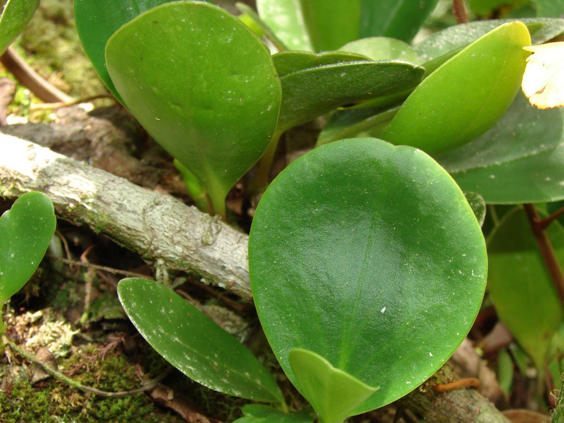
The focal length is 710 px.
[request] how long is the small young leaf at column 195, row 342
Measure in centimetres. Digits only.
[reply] 4.4
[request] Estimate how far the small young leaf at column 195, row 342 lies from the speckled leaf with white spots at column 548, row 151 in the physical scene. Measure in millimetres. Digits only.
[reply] 103
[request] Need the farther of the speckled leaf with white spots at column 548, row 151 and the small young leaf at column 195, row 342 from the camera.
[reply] speckled leaf with white spots
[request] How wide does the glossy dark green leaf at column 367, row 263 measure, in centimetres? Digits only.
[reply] 5.2
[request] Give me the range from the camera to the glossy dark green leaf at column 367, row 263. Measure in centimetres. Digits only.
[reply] 14.2
